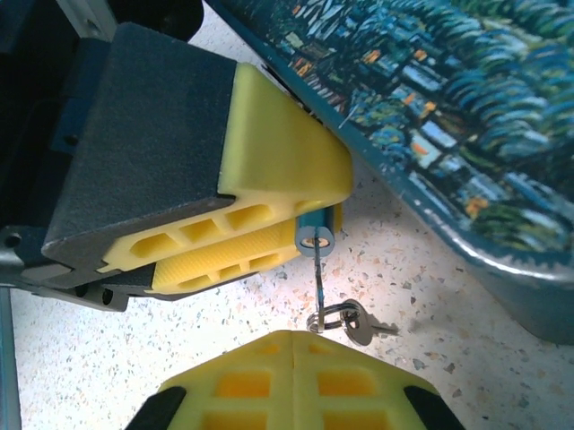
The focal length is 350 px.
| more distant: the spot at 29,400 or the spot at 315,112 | the spot at 29,400 |
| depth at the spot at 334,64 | 80 mm |
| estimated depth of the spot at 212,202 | 72 mm |
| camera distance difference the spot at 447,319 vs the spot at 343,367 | 44 mm |
